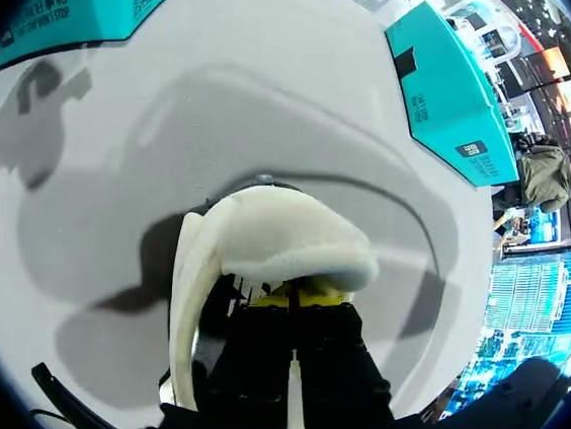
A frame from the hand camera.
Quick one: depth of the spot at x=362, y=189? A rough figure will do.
218 millimeters
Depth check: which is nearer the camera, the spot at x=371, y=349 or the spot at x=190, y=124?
The spot at x=190, y=124
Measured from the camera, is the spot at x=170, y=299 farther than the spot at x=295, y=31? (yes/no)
No
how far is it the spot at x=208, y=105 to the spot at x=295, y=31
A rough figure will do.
170 millimeters
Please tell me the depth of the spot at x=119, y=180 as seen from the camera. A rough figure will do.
126 millimeters
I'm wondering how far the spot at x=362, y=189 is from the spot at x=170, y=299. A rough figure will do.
208 millimeters
